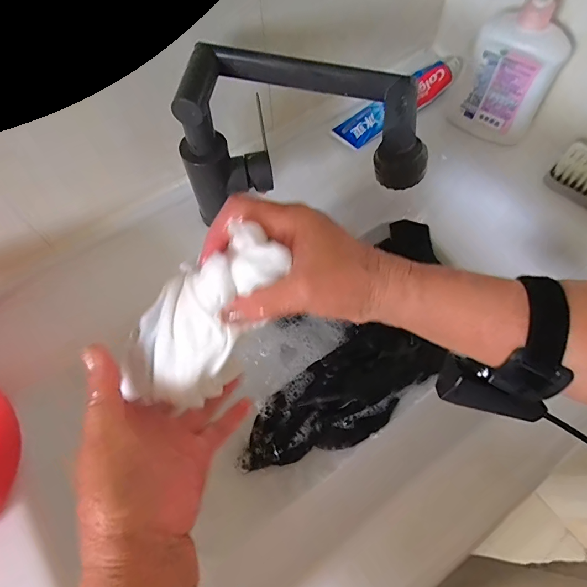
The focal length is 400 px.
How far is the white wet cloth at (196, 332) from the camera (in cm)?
26.3
